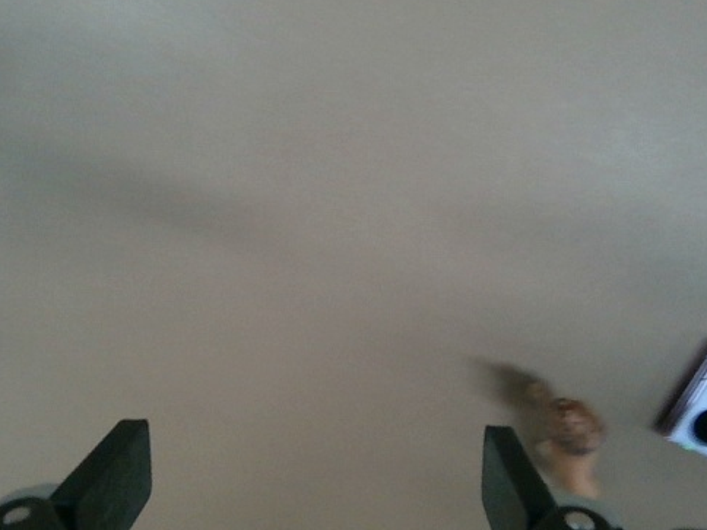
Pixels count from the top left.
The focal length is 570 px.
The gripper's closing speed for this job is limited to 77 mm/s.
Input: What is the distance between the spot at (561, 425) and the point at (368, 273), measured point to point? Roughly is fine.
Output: About 0.17m
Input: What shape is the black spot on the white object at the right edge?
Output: Round
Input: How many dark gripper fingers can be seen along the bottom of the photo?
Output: Two
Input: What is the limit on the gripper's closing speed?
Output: 77 mm/s
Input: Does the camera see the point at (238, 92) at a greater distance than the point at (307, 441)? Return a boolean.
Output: False
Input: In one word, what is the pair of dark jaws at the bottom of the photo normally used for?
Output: Gripping
